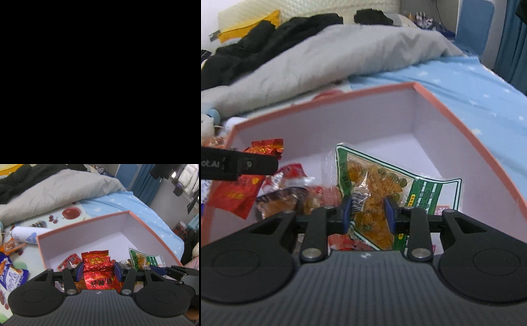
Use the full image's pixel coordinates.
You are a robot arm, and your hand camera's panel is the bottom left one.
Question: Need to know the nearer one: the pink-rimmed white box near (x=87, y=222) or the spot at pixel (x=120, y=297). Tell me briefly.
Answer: The spot at pixel (x=120, y=297) sits closer.

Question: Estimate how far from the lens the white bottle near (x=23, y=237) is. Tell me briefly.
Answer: That's 23.8 cm.

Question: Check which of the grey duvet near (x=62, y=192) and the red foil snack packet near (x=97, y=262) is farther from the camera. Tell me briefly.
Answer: The grey duvet is the more distant one.

